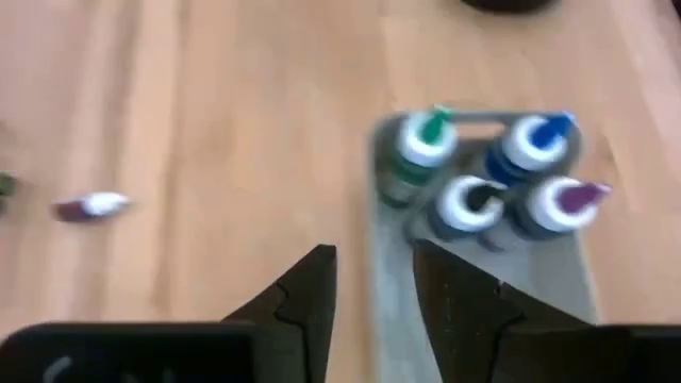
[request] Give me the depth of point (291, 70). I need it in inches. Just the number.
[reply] 12.5
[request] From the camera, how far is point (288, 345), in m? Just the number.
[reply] 0.050
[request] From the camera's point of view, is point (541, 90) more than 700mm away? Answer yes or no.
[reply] no
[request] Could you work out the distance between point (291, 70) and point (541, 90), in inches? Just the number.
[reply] 9.1
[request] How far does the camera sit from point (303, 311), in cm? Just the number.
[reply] 6.3
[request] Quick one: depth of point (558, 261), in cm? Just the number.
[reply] 23.6
